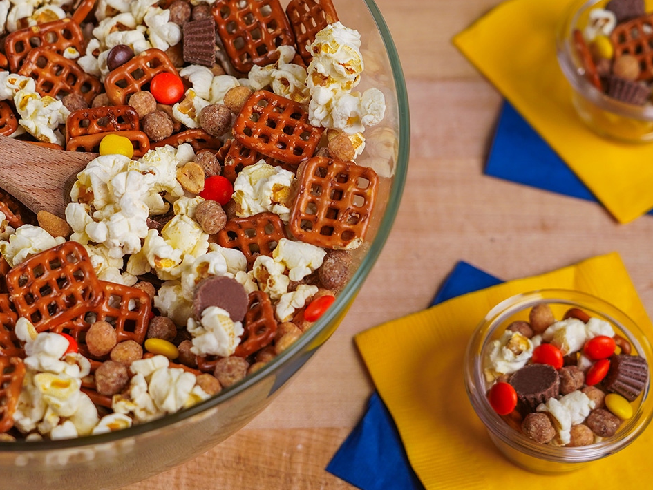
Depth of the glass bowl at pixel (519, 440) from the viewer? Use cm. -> 45.0 centimetres
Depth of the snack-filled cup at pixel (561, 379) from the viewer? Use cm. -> 45.9 centimetres
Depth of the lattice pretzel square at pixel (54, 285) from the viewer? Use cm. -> 41.9 centimetres
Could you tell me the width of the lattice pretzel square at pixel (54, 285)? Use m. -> 0.031 metres
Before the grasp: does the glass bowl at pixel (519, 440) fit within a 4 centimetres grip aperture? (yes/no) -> No
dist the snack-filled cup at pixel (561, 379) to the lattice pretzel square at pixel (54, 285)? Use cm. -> 19.9 centimetres
